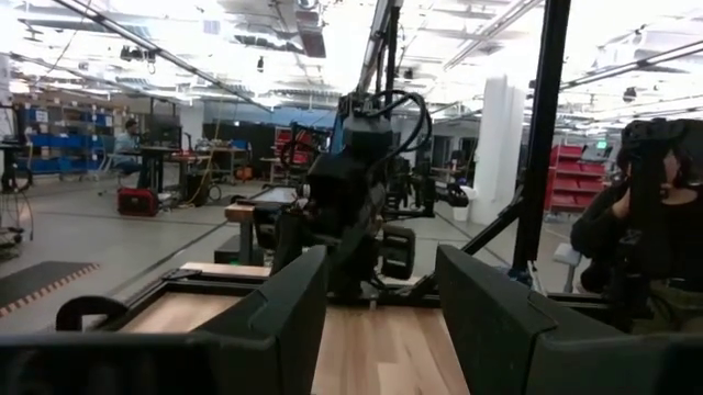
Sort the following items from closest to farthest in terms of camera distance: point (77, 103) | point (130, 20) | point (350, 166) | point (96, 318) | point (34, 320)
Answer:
point (350, 166), point (96, 318), point (34, 320), point (130, 20), point (77, 103)

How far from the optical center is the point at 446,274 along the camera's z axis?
9.6 cm

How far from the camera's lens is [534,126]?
26.96 inches

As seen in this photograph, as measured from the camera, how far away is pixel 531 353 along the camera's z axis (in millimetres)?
60

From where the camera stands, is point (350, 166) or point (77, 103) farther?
point (77, 103)

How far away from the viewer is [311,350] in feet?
0.267

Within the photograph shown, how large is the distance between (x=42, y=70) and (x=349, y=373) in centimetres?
642.0

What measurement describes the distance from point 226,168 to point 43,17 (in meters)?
2.908

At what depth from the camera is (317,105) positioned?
5.651 m

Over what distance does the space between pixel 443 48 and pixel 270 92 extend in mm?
2657

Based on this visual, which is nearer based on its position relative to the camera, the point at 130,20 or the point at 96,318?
the point at 96,318

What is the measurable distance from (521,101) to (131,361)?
5240mm

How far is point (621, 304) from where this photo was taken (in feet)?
2.422

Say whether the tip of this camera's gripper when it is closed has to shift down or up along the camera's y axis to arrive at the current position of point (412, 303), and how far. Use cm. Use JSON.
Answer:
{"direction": "down", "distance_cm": 19.3}

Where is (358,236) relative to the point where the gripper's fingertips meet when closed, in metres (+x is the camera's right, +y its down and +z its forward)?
(-0.005, 0.017, 0.250)

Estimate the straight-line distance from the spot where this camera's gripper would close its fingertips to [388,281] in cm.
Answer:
72.5

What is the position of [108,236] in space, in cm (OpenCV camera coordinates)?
(-271.1, 39.9, 389.2)

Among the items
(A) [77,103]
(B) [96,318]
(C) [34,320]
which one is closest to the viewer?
(B) [96,318]

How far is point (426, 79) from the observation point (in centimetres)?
529.3

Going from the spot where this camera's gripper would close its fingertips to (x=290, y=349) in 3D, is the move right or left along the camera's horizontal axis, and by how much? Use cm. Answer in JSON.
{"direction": "left", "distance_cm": 2.1}

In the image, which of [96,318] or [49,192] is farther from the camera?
[49,192]

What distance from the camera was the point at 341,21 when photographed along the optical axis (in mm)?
4402

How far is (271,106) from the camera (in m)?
5.678

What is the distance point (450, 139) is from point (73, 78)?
5.731 meters

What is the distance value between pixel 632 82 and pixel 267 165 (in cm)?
549.8

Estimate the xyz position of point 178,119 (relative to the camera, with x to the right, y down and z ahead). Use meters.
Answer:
(-2.752, -1.278, 5.558)

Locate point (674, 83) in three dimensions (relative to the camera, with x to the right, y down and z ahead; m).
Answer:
(4.311, -1.563, 4.726)
